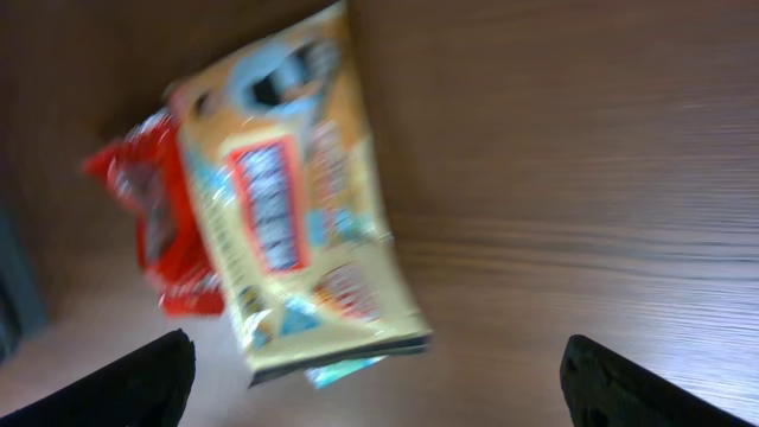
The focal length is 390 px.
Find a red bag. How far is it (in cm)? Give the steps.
Location: (135, 166)
Endpoints: (124, 139), (222, 311)
Size in the image = √((222 - 124)² + (311 - 139)²) = 198 px
True size ≈ 14.7 cm
Distance from the camera = focal length × true size / size in the image = 390 × 14.7 / 198 = 29.0 cm
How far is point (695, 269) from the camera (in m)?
0.21
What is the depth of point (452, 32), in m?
0.22
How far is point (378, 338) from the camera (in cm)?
23.4
